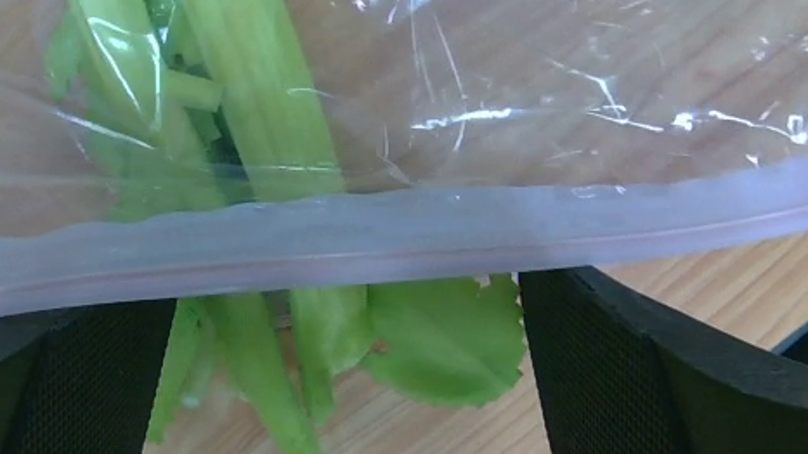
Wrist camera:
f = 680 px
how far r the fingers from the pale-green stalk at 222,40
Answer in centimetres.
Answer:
5.4 centimetres.
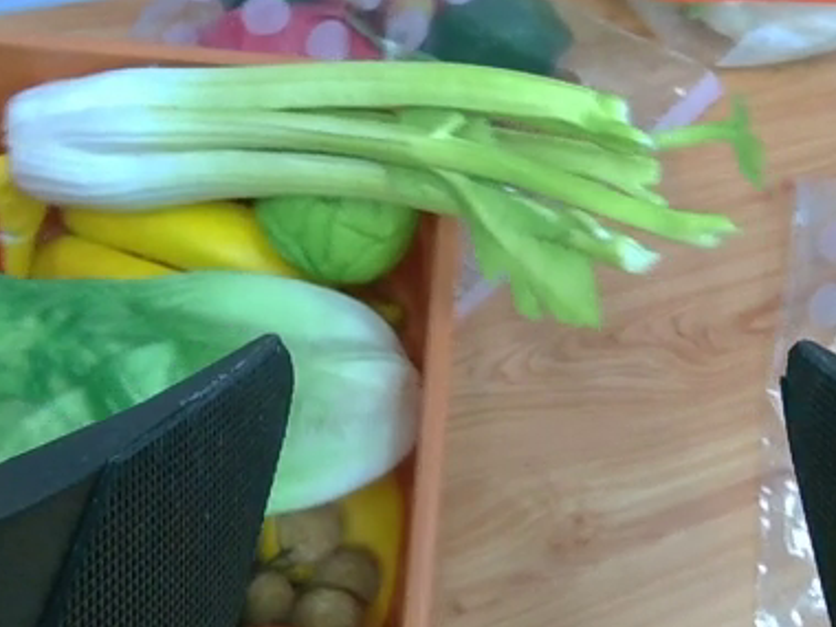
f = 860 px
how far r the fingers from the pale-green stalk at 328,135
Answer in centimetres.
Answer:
19.7 centimetres.
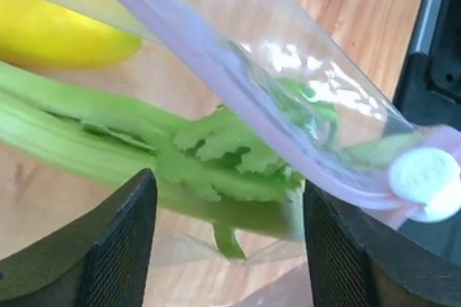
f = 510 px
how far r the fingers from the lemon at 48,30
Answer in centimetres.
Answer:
16.5 centimetres.
